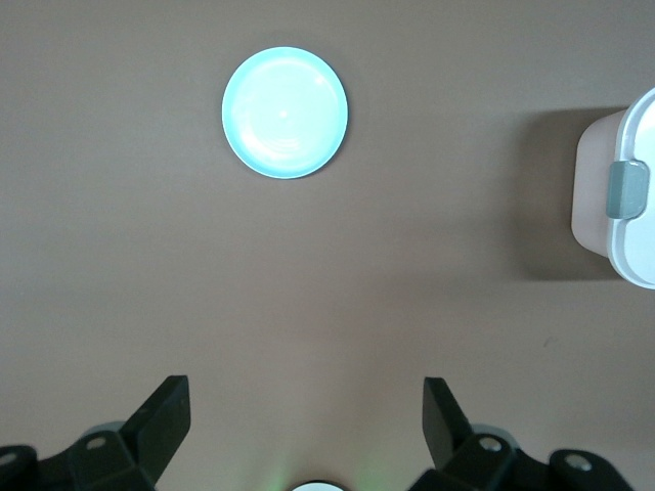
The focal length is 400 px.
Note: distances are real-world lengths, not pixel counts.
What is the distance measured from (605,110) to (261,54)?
50.5 cm

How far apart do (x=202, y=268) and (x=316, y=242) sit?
192mm

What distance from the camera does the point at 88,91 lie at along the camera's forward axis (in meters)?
0.602

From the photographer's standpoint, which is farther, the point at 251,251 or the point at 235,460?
the point at 235,460

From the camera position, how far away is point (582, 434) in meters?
0.666

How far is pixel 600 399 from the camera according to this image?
0.653 metres

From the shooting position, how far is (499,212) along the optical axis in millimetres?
606

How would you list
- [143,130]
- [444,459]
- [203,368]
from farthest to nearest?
[203,368] → [143,130] → [444,459]

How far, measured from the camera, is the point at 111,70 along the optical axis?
1.952ft

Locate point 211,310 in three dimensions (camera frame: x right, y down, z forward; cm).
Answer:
(-19.8, 10.0, 65.7)

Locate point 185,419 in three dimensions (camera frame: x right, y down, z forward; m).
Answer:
(-0.055, 0.064, 0.149)

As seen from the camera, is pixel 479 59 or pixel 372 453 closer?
pixel 479 59

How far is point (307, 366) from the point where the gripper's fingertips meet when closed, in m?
0.521

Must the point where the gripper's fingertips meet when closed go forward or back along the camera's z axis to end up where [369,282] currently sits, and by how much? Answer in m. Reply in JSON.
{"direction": "forward", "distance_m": 0.471}

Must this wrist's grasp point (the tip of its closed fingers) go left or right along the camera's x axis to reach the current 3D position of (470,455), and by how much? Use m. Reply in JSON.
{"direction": "right", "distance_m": 0.046}

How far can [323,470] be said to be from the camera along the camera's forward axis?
0.702m

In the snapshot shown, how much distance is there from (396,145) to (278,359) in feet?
1.296

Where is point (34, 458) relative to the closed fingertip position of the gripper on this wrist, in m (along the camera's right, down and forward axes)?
(-0.066, -0.009, -0.063)

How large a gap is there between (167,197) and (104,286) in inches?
7.47

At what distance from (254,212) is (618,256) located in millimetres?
490

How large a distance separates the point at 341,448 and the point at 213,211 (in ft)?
1.516

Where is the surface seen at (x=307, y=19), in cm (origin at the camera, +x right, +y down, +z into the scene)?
(-3.4, -33.3, 57.0)

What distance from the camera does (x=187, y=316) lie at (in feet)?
2.169

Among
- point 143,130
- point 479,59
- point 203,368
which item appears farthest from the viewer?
point 203,368

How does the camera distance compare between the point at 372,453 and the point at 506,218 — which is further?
the point at 372,453

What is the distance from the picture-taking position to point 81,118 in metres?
0.610

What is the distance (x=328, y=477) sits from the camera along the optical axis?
27.71 inches
